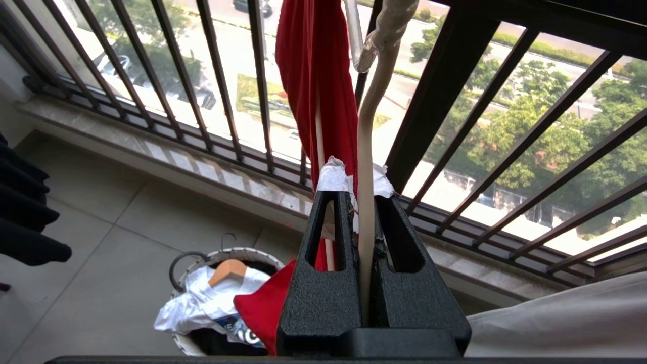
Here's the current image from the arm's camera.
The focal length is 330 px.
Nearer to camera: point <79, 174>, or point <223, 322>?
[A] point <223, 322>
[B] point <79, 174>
[A]
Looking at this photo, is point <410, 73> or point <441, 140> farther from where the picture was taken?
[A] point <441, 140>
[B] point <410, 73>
[A]
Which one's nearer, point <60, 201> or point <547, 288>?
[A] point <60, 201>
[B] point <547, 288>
[B]
